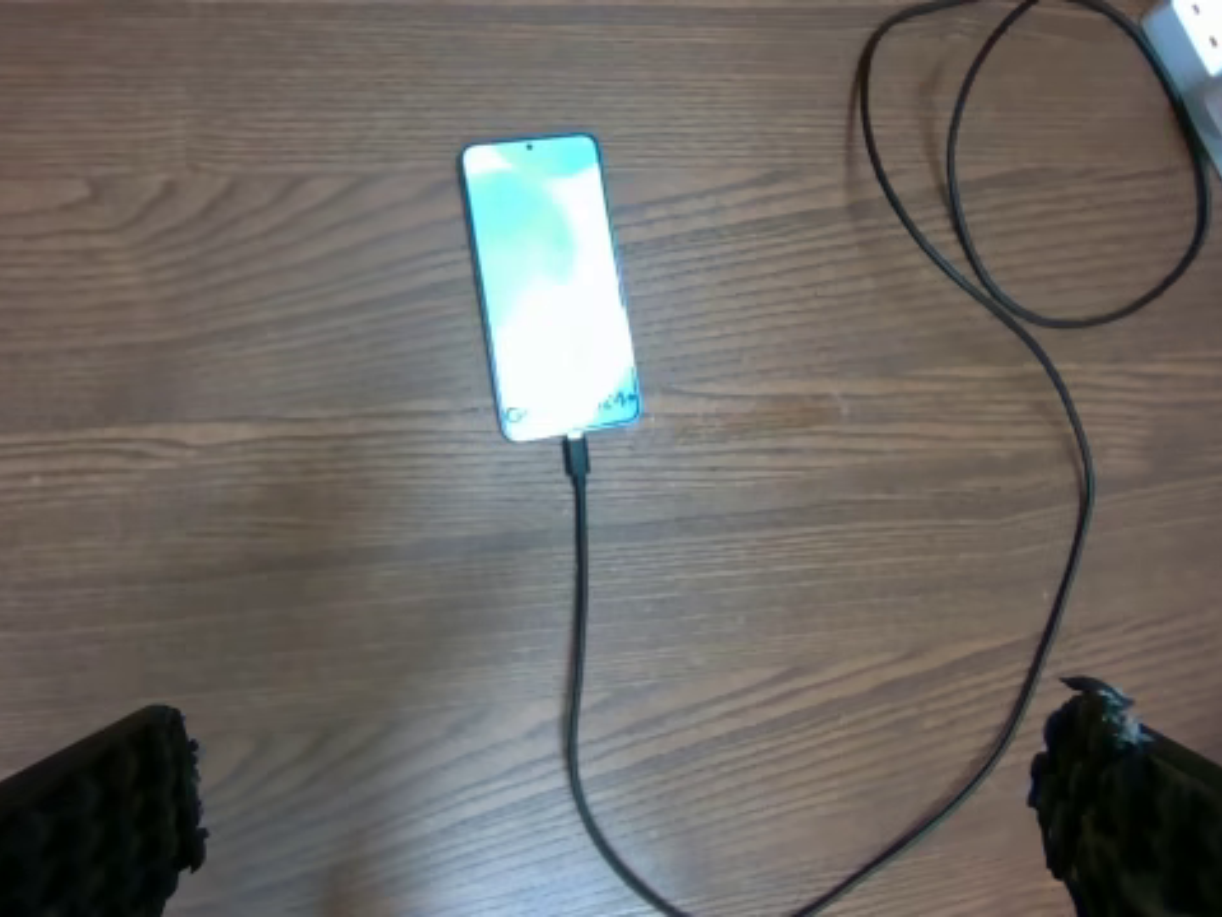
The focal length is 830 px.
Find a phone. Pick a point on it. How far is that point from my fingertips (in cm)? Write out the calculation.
Where the fingertips would meet: pixel (586, 753), depth ≈ 9.5 cm
Phone: pixel (533, 179), depth ≈ 43.8 cm
Ahead = object depth - fingertip depth = 43.8 - 9.5 = 34.3 cm
Right of the fingertips ≈ -3.2 cm
Down from the fingertips ≈ -18.3 cm
Distance = √(ahead² + right² + down²) = √(34.3² + (-3.2)² + (-18.3)²) = 39.0 cm
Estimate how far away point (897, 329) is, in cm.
48.7
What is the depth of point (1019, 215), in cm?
50.3
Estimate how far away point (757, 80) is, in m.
0.472
